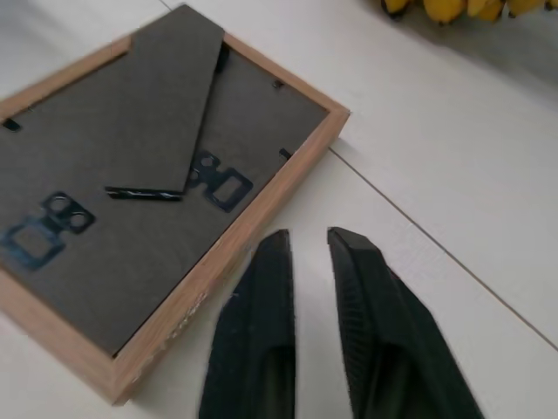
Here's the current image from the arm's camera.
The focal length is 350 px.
Question: The spot at (377, 196) and the spot at (247, 282): distance (mm)? Roughly is fine.
Answer: Going straight from the spot at (377, 196) to the spot at (247, 282) covers 134 mm.

Question: Range to the spot at (49, 384) (mm)? Roughly is fine.
Answer: In camera coordinates, the spot at (49, 384) has a depth of 119 mm.

Question: Tell me which of the spot at (247, 282) and the spot at (386, 200) is more distant from the lens.
Answer: Of the spot at (247, 282) and the spot at (386, 200), the one sitting further away is the spot at (386, 200).

Question: If I'm looking through this camera, how far away is the spot at (187, 163) (mm)? Roughly is fine.
Answer: The spot at (187, 163) sits 142 mm from the camera.

Question: Which object lies further away from the lens, the spot at (171, 400) or the spot at (217, 44)?
Answer: Of the two, the spot at (171, 400) and the spot at (217, 44), the farther is the spot at (217, 44).

Question: How much distance lies between the spot at (217, 44) and the spot at (171, 400), point to point (mm)? Roughly is fine.
Answer: A straight line from the spot at (217, 44) to the spot at (171, 400) would be 169 mm long.

Question: does the spot at (377, 196) sit further than 300 mm away from the lens
True or false?
Answer: false

Question: How far apart are the spot at (386, 200) and the spot at (49, 384) in real space, point to point (mm)? Roughly is fine.
Answer: The vector from the spot at (386, 200) to the spot at (49, 384) has a length of 171 mm.

